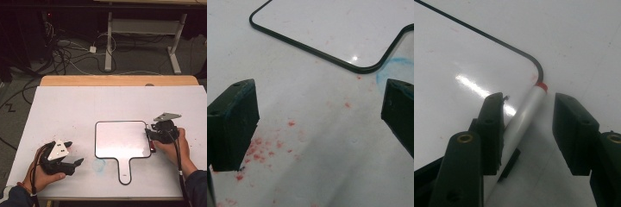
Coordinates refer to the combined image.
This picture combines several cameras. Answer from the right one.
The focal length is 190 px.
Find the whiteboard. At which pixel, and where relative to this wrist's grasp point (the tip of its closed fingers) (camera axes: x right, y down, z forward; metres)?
(417, 65), offset (-0.077, -0.034, 0.018)

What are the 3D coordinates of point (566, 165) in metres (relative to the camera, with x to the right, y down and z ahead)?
(0.028, 0.037, 0.110)

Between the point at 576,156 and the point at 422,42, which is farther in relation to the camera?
the point at 422,42

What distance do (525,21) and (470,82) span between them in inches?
3.08

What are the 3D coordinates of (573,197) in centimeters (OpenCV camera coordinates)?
(3.1, 5.2, 10.2)

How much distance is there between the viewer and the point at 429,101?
11.9 cm

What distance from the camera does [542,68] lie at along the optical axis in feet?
0.46

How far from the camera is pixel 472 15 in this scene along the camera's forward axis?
0.533 feet

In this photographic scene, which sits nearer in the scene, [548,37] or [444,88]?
[444,88]

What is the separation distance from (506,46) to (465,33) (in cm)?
3.6

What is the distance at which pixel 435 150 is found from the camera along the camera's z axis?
0.10 meters

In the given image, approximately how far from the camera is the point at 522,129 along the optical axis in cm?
11.2

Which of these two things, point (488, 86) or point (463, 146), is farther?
point (488, 86)

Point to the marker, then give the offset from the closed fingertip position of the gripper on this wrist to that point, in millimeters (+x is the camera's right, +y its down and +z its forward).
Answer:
(524, 112), offset (-2, -1, 2)

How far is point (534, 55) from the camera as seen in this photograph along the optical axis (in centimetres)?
14.6

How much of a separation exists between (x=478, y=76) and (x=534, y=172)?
2.88 inches

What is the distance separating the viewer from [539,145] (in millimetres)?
114

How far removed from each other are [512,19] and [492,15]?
0.70 inches

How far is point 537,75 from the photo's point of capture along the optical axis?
0.14 m
